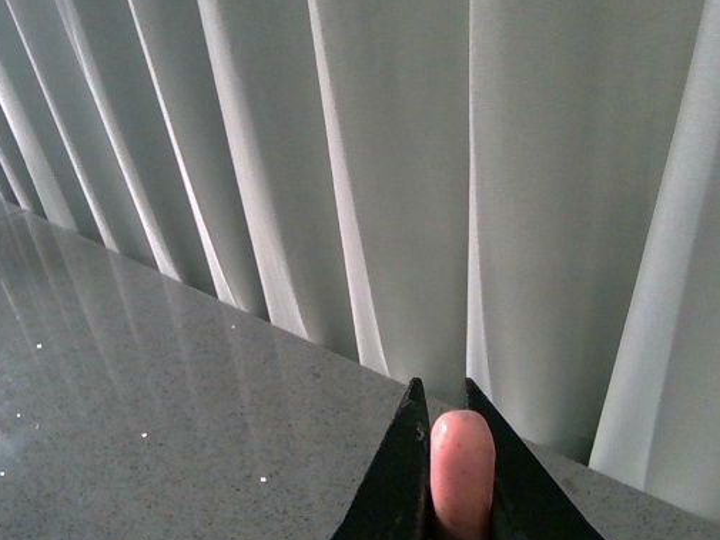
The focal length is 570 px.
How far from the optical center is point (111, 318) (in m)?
0.780

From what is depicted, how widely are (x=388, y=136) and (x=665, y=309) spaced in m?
0.238

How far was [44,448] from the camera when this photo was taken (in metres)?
0.571

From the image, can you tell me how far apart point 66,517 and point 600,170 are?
1.677 ft

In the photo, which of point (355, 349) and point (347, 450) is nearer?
point (347, 450)

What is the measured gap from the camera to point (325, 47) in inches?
16.64

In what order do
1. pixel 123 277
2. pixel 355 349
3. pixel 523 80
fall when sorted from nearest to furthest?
1. pixel 523 80
2. pixel 355 349
3. pixel 123 277

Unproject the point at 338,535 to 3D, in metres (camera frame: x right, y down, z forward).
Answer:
(-0.002, 0.030, 0.064)

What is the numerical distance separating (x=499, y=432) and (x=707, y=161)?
0.869 ft

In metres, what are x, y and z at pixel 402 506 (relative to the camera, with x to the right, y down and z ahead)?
(0.005, 0.028, 0.067)

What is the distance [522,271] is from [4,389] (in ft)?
1.988

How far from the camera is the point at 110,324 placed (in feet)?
2.510

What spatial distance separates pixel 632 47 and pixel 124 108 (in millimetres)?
601

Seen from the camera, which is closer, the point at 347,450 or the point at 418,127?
the point at 418,127

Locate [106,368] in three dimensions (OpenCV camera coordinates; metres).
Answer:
(-0.299, 0.116, 0.677)

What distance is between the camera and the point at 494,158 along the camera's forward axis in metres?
0.371

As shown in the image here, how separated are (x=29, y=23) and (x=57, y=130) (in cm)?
20.0

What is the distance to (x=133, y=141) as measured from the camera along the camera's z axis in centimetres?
73.7

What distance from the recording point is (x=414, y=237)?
0.502m

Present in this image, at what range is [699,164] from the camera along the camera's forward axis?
0.283 m

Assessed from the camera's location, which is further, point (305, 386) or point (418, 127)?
point (305, 386)

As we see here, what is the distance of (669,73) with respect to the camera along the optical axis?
12.64 inches

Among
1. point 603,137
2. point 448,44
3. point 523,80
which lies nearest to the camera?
point 523,80
